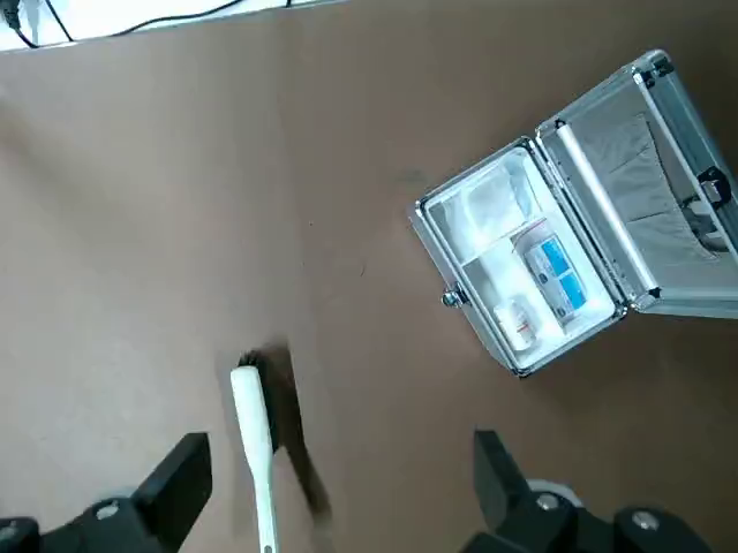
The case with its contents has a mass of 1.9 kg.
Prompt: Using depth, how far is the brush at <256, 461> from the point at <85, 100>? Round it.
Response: 55 centimetres

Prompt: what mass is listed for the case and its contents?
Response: 1.9 kg

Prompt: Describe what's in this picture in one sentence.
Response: A white-handled brush with dark bristles and an open, clear-lidded metal-edged case holding a few small items sit on a brown surface, with black gripper parts at the bottom edge.

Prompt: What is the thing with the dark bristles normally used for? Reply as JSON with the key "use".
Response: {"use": "scrubbing or brushing surfaces clean"}

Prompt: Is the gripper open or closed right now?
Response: The gripper is open.

